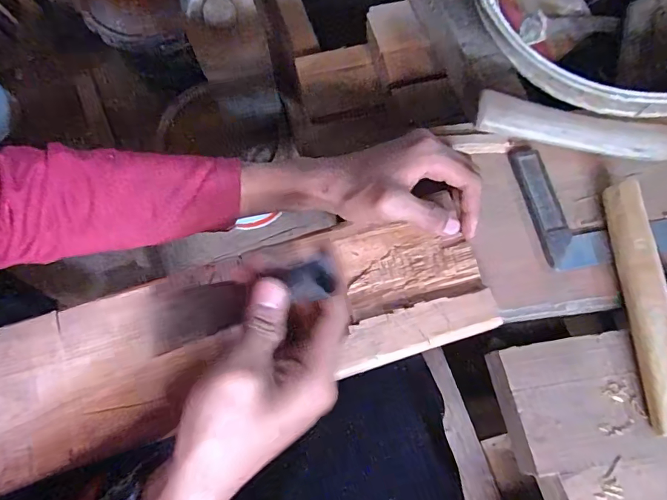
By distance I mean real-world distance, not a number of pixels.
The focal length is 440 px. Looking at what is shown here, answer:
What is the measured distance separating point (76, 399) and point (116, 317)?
2.50 inches

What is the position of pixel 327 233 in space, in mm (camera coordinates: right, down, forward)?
(-5, -13, 364)

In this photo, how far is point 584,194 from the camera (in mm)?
402

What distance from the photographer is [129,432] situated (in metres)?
0.310

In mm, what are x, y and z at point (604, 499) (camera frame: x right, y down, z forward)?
(195, 180, 313)

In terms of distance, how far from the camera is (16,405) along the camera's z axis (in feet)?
1.037

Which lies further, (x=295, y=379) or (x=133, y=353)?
(x=133, y=353)

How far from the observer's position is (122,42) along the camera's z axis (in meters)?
0.879

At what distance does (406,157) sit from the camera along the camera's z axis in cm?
33.5

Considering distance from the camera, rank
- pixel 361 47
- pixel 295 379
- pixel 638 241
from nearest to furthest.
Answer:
1. pixel 295 379
2. pixel 638 241
3. pixel 361 47

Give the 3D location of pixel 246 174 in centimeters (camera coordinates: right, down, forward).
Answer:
(-6.7, -5.7, 34.3)

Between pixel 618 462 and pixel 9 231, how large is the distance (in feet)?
1.523

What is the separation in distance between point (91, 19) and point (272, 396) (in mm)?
903

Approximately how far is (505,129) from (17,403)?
0.455 m

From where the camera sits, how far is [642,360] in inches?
13.42

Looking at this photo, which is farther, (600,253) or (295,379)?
(600,253)

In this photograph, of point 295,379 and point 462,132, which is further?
point 462,132

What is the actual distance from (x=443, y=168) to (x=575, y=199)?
0.491 ft

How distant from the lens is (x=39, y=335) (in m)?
0.333

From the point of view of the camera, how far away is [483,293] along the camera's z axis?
0.345 meters

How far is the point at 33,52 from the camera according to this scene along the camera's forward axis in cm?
129.7

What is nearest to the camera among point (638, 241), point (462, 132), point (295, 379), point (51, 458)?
point (295, 379)

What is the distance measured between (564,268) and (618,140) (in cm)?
12.7
